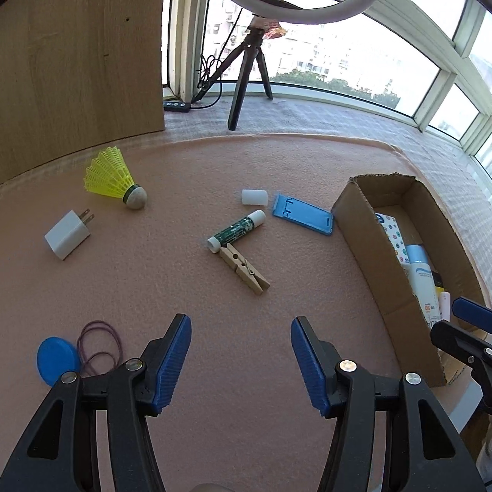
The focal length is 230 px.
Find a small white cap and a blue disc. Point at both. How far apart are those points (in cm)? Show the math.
Small white cap: at (254, 197), depth ≈ 26.9 cm
Blue disc: at (57, 361), depth ≈ 14.6 cm
Difference in the image plane ≈ 24.7 cm
Depth difference = 26.9 - 14.6 = 12.3 cm
Straight-line distance = √(difference in the image plane² + depth difference²) = √(24.7² + 12.3²) = 27.6 cm
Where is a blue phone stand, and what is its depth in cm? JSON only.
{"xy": [303, 214], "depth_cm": 27.5}
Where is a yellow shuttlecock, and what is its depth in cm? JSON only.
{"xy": [113, 178], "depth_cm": 22.3}
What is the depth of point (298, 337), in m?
0.107
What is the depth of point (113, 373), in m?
0.067
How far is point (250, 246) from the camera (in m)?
0.247
